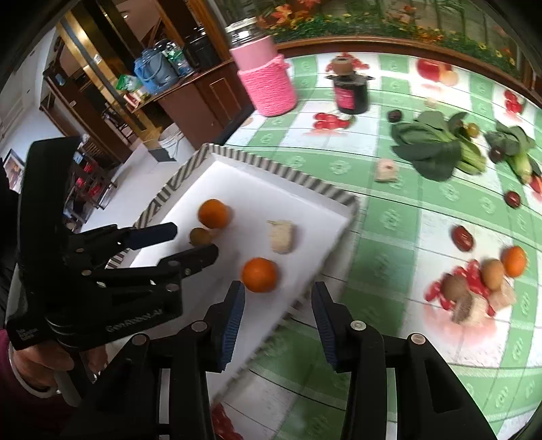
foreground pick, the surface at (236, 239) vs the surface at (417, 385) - the surface at (417, 385)
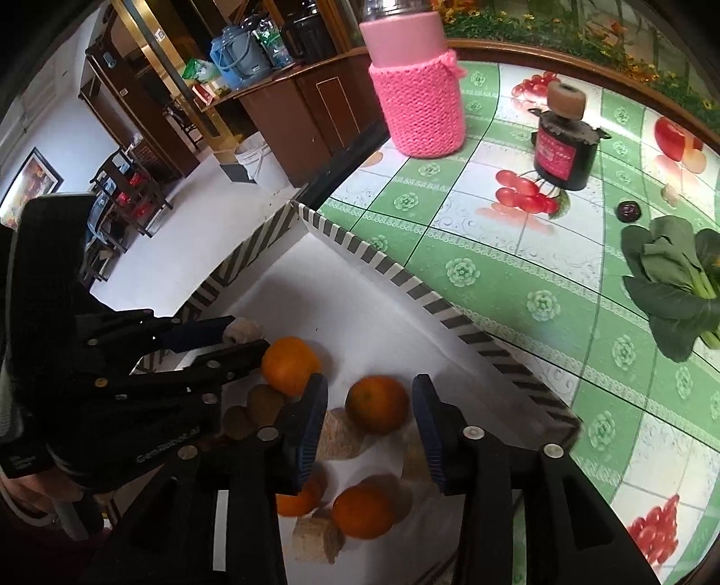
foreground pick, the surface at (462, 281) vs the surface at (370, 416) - the surface at (370, 416)
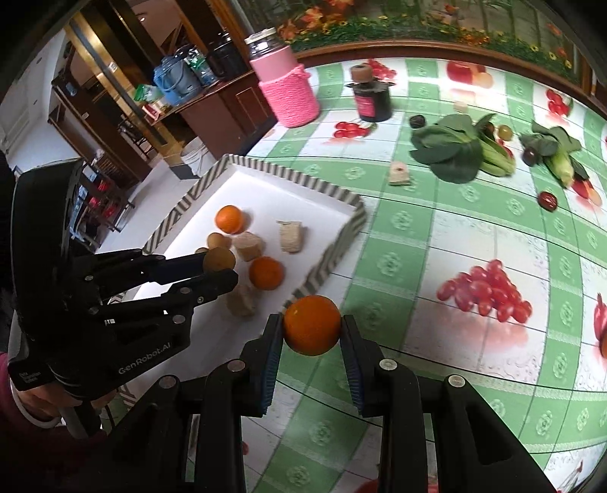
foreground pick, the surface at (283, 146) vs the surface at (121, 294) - the surface at (121, 294)
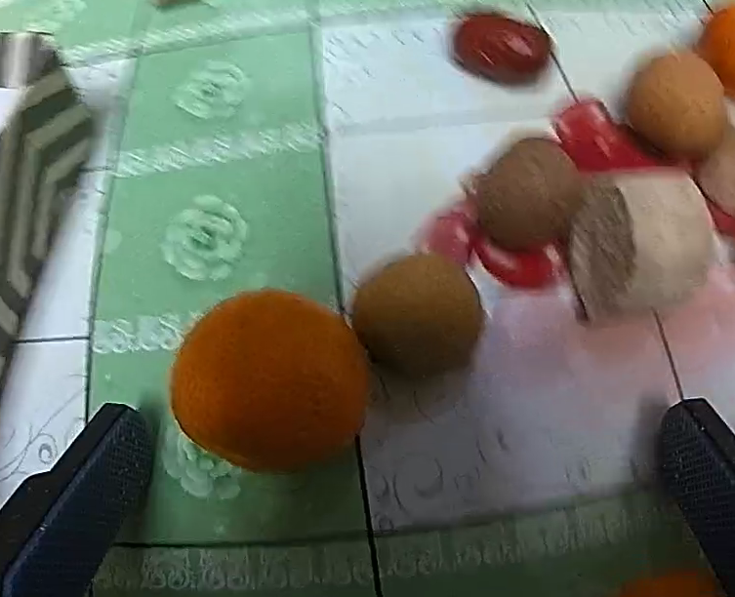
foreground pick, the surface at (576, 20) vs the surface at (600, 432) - the surface at (600, 432)
